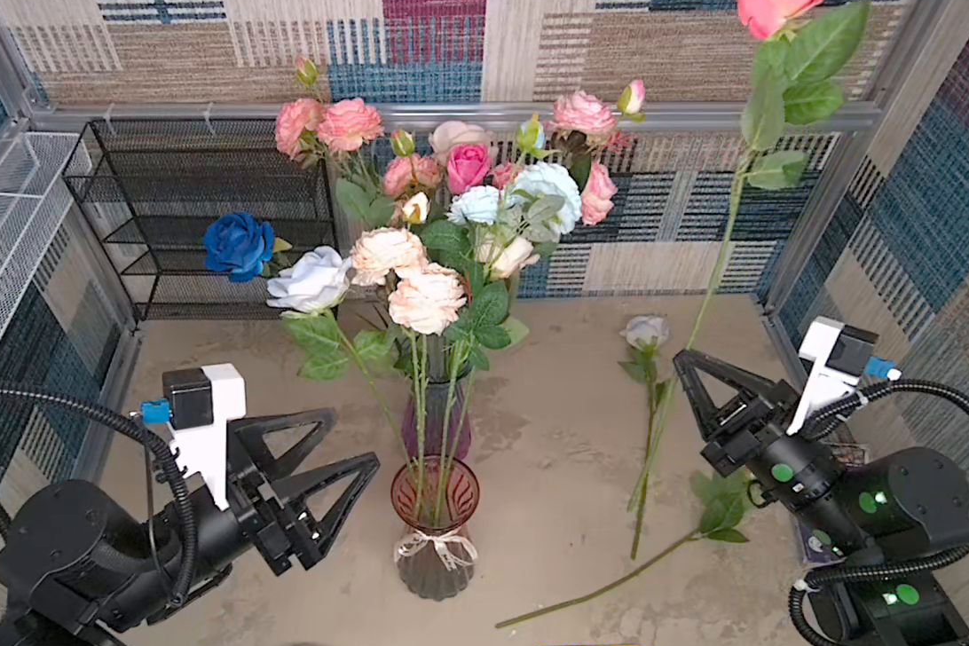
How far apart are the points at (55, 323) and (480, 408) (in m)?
0.674
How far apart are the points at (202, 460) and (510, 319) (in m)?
0.355
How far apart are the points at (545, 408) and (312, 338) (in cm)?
51.6
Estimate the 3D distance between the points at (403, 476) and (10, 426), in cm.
55.8
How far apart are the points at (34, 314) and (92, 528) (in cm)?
73.5
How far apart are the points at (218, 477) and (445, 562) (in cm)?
38.8
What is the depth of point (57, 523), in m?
0.382
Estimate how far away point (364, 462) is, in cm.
47.5
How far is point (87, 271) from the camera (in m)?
1.140
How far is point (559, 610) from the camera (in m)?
0.885
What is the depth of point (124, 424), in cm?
40.8
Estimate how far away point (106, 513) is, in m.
0.383
